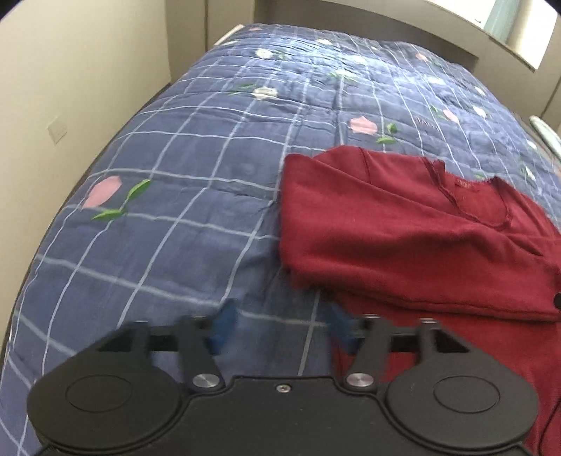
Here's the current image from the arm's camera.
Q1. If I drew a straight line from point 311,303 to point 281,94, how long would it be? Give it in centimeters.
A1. Around 33.4 centimeters

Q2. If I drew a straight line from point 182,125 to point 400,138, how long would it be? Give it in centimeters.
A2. Around 30.8 centimeters

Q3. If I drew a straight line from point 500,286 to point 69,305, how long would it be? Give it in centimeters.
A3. Around 39.8 centimeters

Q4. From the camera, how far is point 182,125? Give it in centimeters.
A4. Around 29.9 centimeters

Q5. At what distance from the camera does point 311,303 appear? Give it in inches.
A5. Around 7.5 inches

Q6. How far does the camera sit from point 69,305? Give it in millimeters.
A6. Around 157 millimeters

